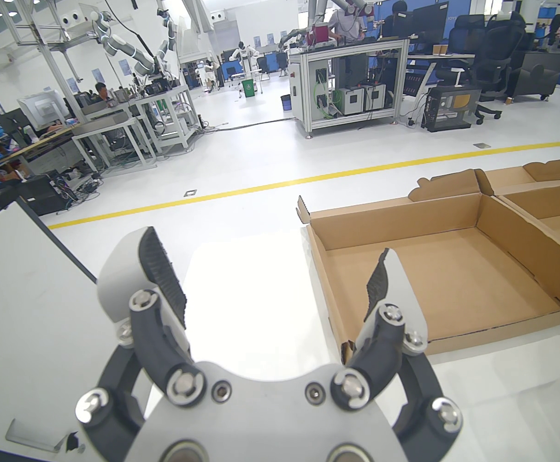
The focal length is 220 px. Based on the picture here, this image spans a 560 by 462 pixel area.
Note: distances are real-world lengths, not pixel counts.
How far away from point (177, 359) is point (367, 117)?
340.2cm

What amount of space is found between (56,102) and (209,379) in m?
4.572

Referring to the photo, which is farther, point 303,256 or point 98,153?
point 98,153

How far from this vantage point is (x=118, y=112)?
120.53 inches

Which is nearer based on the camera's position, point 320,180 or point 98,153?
point 320,180

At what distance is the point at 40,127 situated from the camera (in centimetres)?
253.9

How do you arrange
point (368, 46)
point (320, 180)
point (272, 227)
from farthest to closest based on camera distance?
point (368, 46), point (320, 180), point (272, 227)

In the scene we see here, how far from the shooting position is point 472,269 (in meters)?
0.340

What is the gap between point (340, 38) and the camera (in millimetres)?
2877

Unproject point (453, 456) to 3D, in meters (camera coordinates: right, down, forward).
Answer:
(0.165, 0.212, 0.183)

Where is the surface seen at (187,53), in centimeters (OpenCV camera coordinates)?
(-207.5, -400.3, 477.3)

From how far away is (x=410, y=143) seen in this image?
2390mm

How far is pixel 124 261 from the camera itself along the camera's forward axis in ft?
0.261

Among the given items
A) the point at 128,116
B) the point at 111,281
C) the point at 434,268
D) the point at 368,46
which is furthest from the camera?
the point at 128,116

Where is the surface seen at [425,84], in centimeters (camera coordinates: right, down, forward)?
(171.0, -172.3, 259.6)

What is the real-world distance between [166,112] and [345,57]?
2773 mm

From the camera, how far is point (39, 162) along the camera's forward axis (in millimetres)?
2434

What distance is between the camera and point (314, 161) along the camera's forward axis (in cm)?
237.4

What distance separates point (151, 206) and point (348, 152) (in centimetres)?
211.9

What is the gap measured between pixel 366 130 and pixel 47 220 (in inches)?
154.01

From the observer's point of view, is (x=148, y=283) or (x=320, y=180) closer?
(x=148, y=283)

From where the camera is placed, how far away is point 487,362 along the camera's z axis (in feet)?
0.790

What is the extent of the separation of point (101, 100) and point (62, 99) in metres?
0.587
